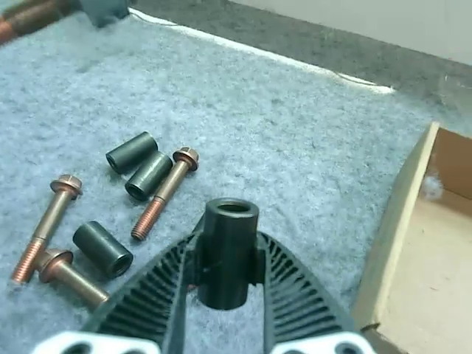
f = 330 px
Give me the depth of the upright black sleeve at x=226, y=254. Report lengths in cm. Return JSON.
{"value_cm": 11.1}

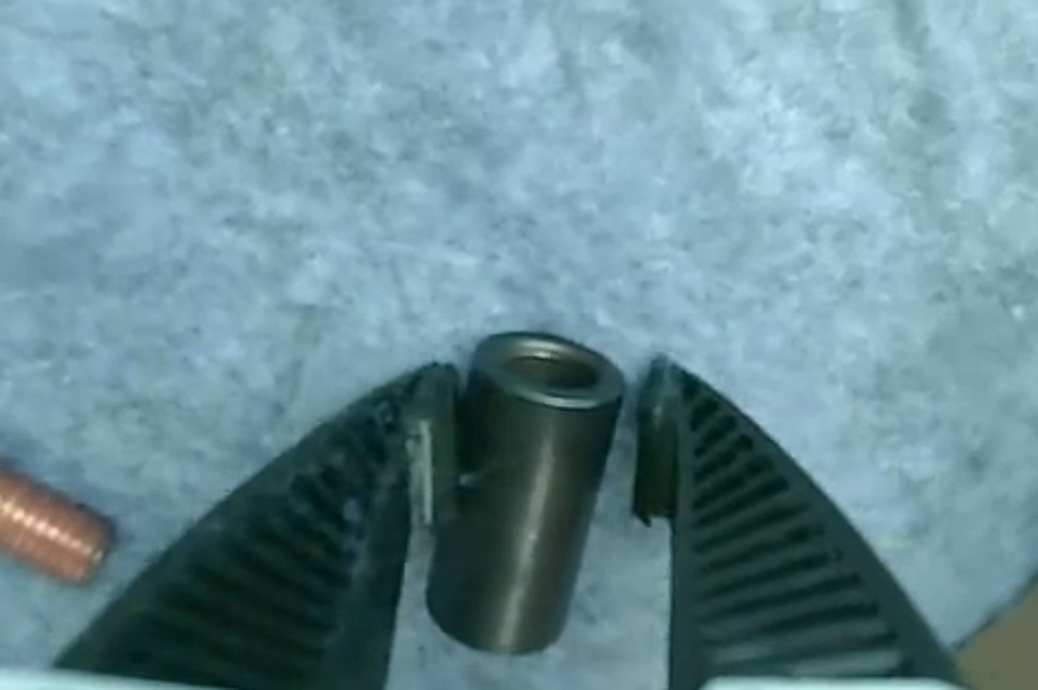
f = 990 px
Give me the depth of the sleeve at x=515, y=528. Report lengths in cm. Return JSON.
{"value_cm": 11.0}

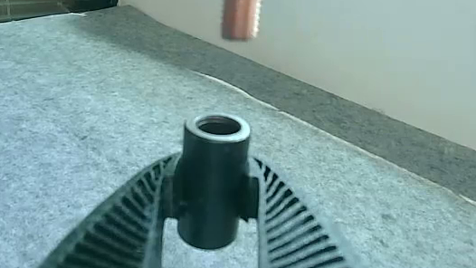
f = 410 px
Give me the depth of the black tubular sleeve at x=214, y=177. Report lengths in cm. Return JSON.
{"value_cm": 11.2}

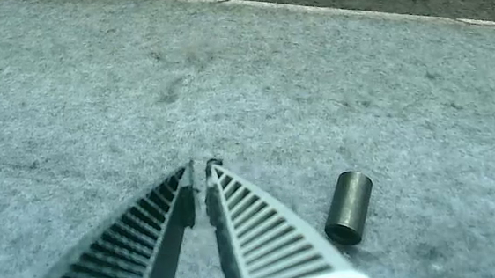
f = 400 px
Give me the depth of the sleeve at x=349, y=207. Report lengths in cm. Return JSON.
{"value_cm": 19.8}

